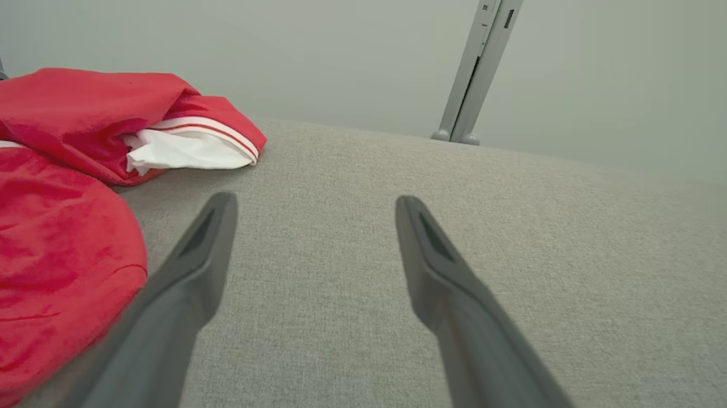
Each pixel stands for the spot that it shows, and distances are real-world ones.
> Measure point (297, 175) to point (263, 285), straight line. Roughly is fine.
14 cm
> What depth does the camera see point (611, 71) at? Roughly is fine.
85 cm
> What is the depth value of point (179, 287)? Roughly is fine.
7 cm
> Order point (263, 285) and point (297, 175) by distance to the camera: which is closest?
point (263, 285)
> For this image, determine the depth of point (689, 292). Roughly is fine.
36 cm
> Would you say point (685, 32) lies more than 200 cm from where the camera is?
no
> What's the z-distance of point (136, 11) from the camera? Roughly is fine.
69 cm
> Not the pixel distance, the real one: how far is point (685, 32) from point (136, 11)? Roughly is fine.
105 cm
